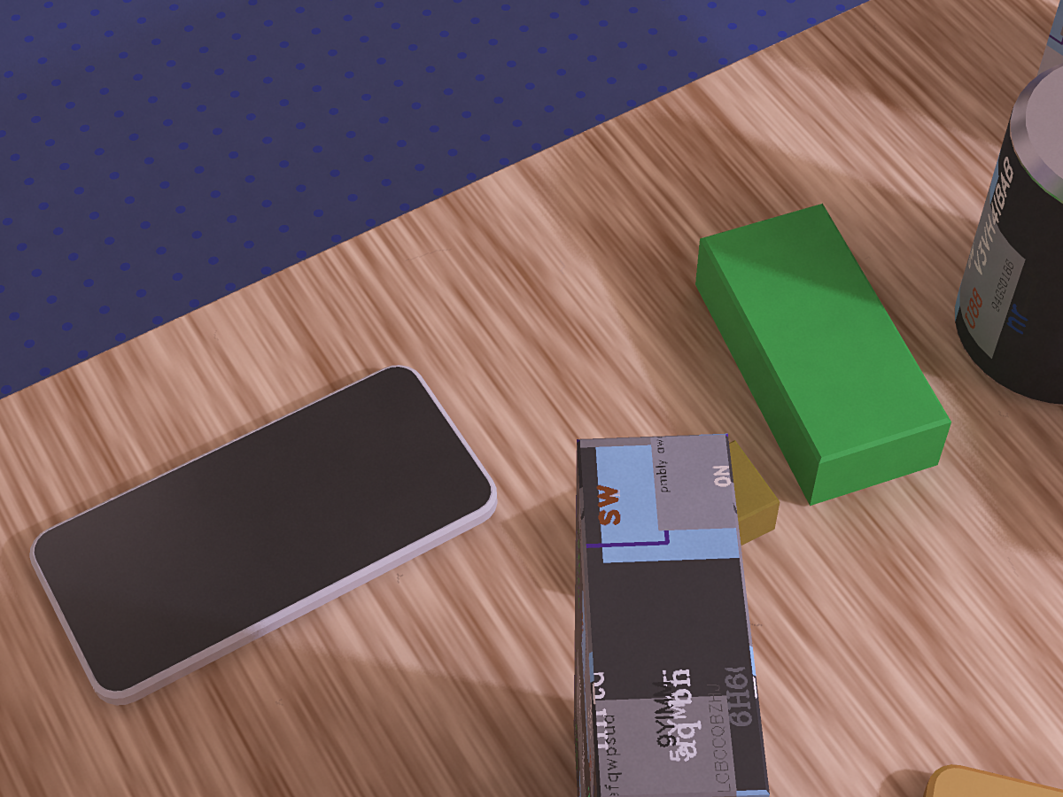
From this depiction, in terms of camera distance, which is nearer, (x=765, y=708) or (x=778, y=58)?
(x=765, y=708)

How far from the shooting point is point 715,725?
0.394 m

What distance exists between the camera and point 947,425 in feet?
2.005

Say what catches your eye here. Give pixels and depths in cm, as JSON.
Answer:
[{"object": "block", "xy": [820, 354], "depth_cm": 62.5}]

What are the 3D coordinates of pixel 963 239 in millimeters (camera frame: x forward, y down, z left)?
(693, -62, -169)

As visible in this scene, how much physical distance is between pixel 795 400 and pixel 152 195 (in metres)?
1.006

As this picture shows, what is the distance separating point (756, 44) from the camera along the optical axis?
1.605 m

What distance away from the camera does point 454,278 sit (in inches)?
27.01

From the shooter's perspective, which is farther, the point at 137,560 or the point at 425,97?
the point at 425,97

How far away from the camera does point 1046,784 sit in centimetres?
56.6

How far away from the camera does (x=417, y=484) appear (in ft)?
2.045

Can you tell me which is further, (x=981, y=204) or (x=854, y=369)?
(x=981, y=204)

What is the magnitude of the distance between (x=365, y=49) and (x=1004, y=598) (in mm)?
1121

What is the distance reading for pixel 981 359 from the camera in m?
0.648

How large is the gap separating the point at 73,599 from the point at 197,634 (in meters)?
0.046

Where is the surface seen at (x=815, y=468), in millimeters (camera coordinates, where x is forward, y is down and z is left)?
(606, 24, -97)

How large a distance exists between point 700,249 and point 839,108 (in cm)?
11.6

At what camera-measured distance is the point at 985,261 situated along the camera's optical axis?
2.037 feet
